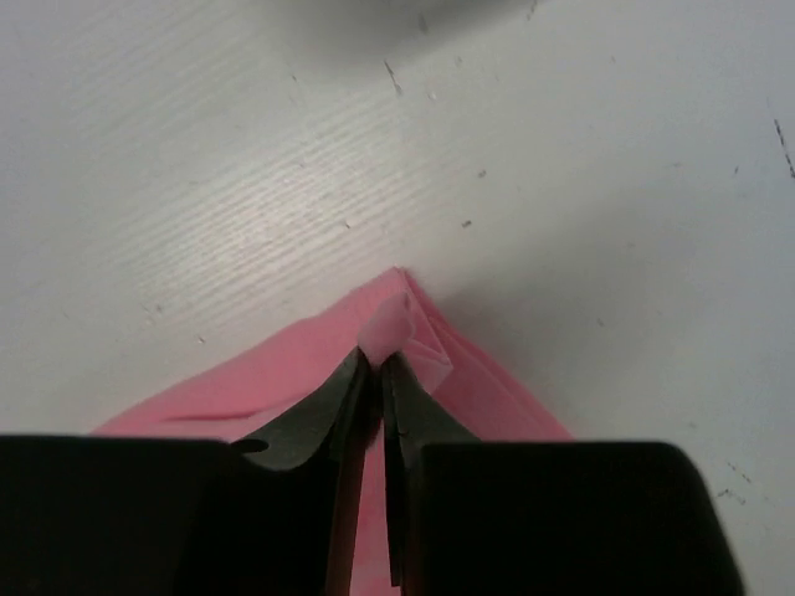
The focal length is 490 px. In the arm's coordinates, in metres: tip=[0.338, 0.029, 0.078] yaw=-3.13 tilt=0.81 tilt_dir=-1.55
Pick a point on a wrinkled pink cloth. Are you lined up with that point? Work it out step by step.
Wrinkled pink cloth: at (470, 379)
Spot straight below the gripper: (385, 332)
Error right in the image ≈ 0.037 m
Error up in the image ≈ -0.020 m
Image right, in the arm's axes = (cos(yaw), sin(yaw)) = (cos(-3.13), sin(-3.13)) = (-1.000, -0.012)
Image up, in the arm's axes = (-sin(yaw), cos(yaw)) = (0.012, -1.000)
Move = error right · image right + error up · image up = 0.037 · (-1.000, -0.012) + (-0.020) · (0.012, -1.000) = (-0.037, 0.020) m
New position = tip + move = (0.338, 0.029) + (-0.037, 0.020) = (0.301, 0.049) m
Distance to move = √((-0.037)² + 0.020²) = 0.042 m
Lined up (within 0.02 m)? 0.042 ≥ 0.02, so no
